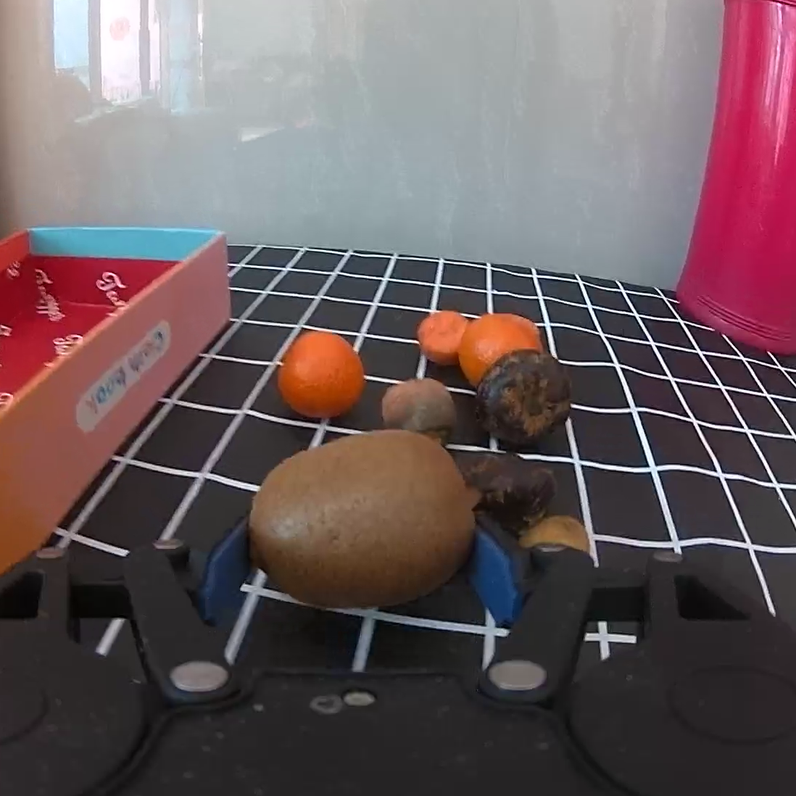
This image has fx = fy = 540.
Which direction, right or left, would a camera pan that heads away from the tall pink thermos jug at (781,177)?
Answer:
left
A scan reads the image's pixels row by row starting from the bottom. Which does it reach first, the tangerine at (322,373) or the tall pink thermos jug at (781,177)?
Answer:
the tangerine
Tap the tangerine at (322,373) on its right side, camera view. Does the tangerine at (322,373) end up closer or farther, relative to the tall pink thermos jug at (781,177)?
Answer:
farther
